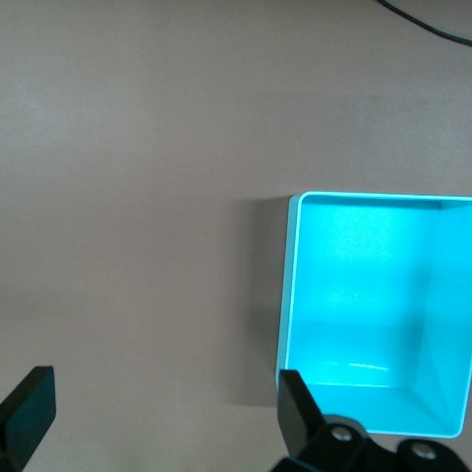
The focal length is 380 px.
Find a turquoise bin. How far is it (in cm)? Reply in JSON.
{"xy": [387, 270], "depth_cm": 56.1}
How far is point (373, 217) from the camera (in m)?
0.548
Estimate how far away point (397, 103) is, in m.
0.521
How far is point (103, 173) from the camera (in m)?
0.555
